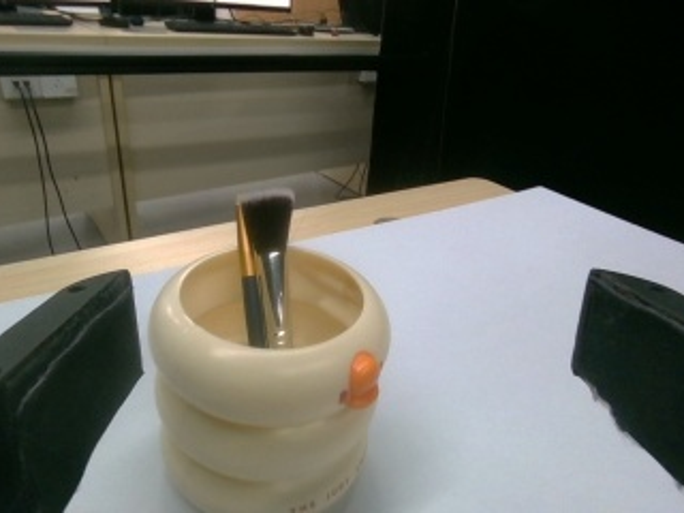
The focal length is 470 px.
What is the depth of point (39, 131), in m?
1.209
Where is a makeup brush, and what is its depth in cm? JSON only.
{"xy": [266, 204], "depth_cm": 21.6}
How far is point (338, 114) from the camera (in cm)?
181.1
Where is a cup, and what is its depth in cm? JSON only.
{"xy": [266, 411], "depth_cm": 16.5}
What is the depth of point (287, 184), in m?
1.832
